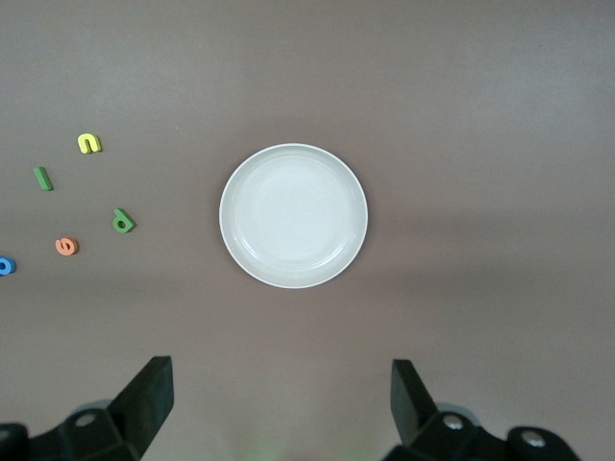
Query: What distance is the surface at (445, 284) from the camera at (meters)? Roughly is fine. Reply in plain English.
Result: From the lens, the surface at (445, 284) is about 0.55 meters away.
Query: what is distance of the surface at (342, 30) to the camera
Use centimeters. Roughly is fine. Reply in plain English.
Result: The surface at (342, 30) lies at roughly 46 centimeters from the camera.
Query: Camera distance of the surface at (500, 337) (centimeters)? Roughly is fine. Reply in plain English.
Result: The surface at (500, 337) lies at roughly 57 centimeters from the camera.
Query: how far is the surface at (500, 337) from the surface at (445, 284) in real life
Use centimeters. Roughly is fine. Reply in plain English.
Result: As the crow flies, the surface at (445, 284) to the surface at (500, 337) is 13 centimeters.
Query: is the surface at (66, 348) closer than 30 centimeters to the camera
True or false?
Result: false
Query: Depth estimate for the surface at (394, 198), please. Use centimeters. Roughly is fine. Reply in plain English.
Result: The surface at (394, 198) is at a depth of 51 centimeters.
